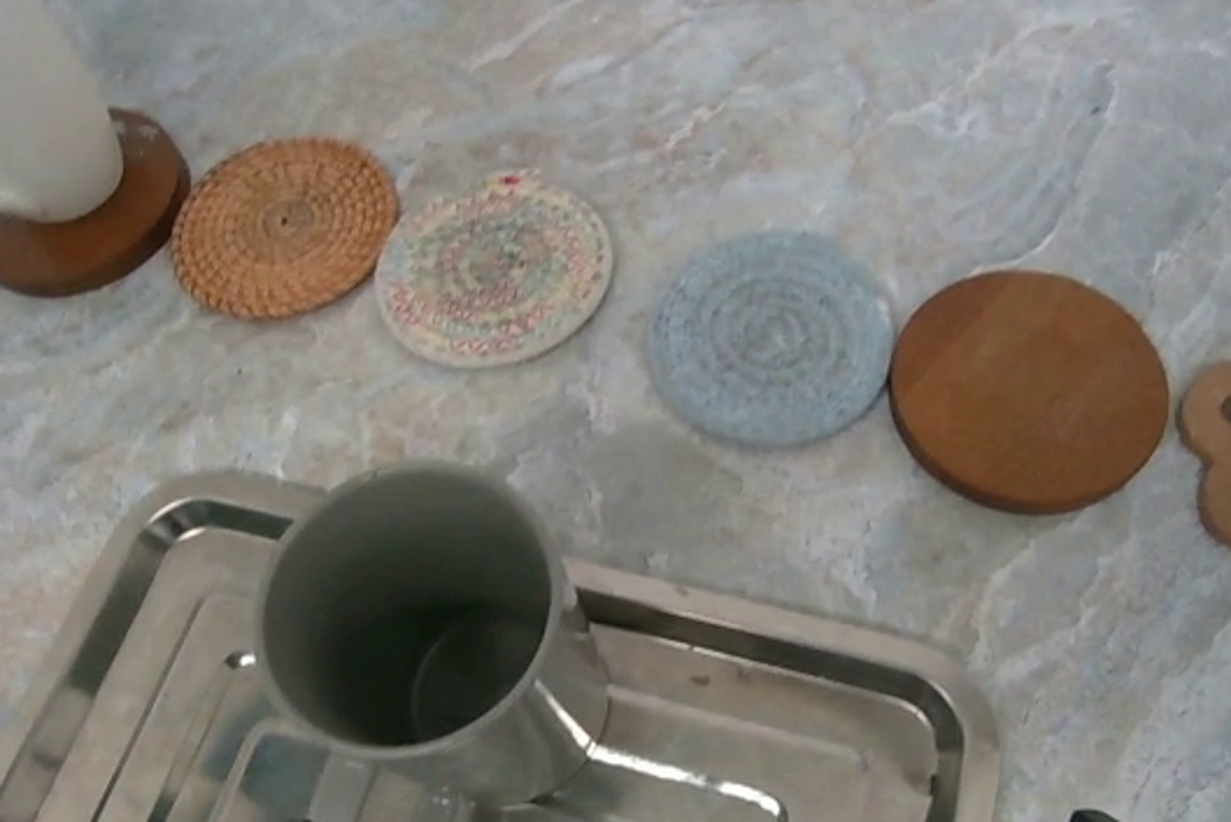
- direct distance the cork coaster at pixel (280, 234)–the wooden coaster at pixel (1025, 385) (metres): 0.341
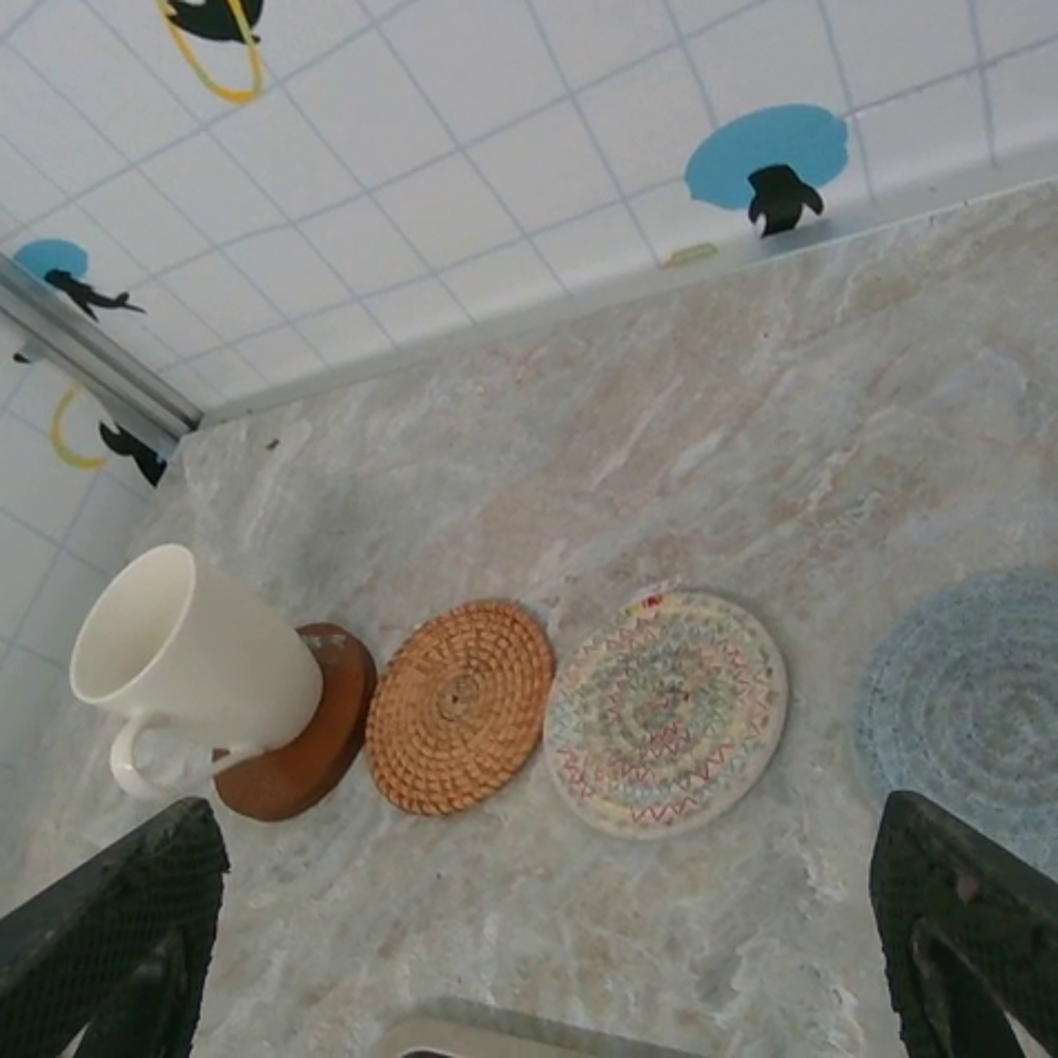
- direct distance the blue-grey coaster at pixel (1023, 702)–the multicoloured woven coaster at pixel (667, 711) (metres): 0.128
